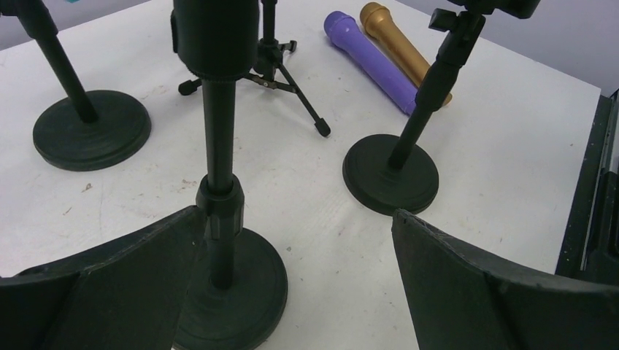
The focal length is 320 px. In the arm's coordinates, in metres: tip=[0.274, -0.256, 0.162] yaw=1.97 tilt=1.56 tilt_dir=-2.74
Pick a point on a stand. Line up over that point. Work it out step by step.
Stand: at (390, 171)
Where the gripper would land: (280, 306)
Gap right in the image ≈ 0.111 m
Gap up in the image ≈ 0.147 m
Image right, in the arm's axes = (cos(yaw), sin(yaw)) = (cos(1.97), sin(1.97)) = (-0.389, 0.921)
Image up, in the arm's axes = (-sin(yaw), cos(yaw)) = (-0.921, -0.389)
Move = gap right · image right + gap up · image up = 0.111 · (-0.389, 0.921) + 0.147 · (-0.921, -0.389) = (-0.179, 0.045) m
New position = tip + move = (0.274, -0.256) + (-0.179, 0.045) = (0.095, -0.211) m
Length of the move = √((-0.179)² + 0.045²) = 0.185 m
Lined up before moving (within 0.02 m)? 0.185 ≥ 0.02, so no
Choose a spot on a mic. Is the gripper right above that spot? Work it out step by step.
Mic: at (344, 34)
Where the gripper would land: (280, 306)
Gap right in the image ≈ 0.070 m
Gap up in the image ≈ 0.399 m
Image right, in the arm's axes = (cos(yaw), sin(yaw)) = (cos(1.97), sin(1.97)) = (-0.389, 0.921)
Image up, in the arm's axes = (-sin(yaw), cos(yaw)) = (-0.921, -0.389)
Move = gap right · image right + gap up · image up = 0.070 · (-0.389, 0.921) + 0.399 · (-0.921, -0.389) = (-0.395, -0.091) m
New position = tip + move = (0.274, -0.256) + (-0.395, -0.091) = (-0.121, -0.347) m
Length of the move = √((-0.395)² + (-0.091)²) = 0.405 m
Lined up (within 0.02 m)? 0.405 ≥ 0.02, so no
